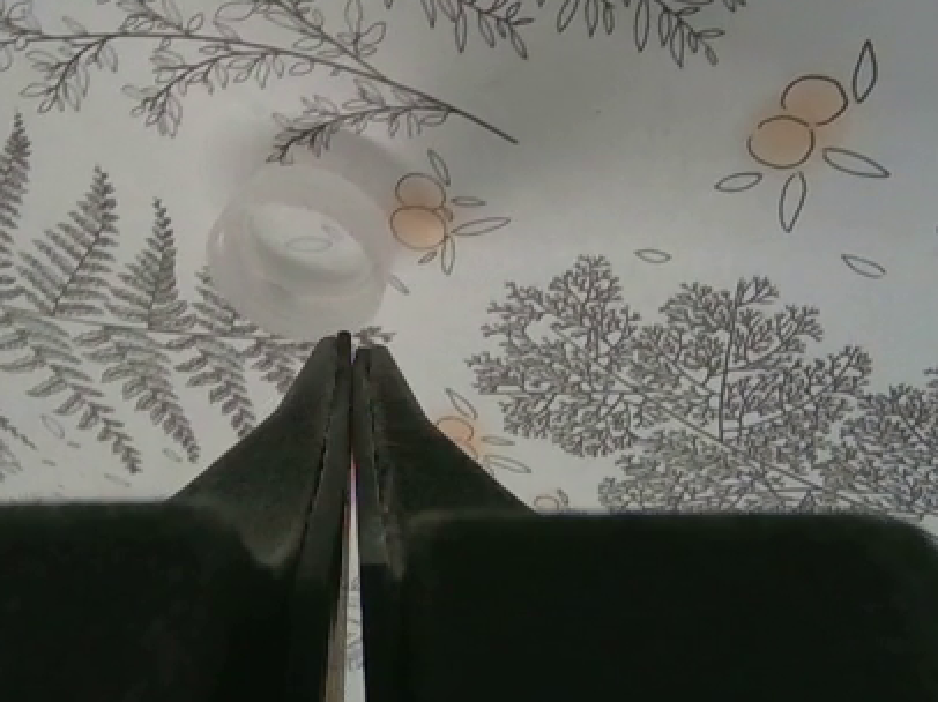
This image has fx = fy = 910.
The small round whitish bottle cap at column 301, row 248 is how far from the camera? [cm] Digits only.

17

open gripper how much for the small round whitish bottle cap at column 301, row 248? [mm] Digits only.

34

